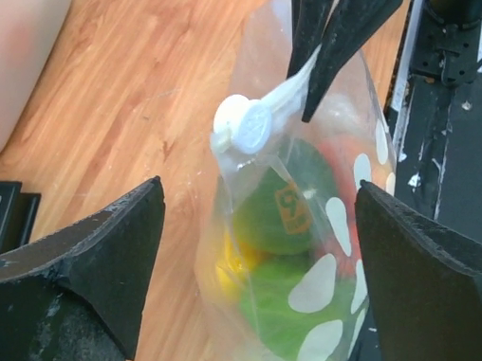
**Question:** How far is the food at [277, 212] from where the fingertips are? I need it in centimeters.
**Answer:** Approximately 1.3 cm.

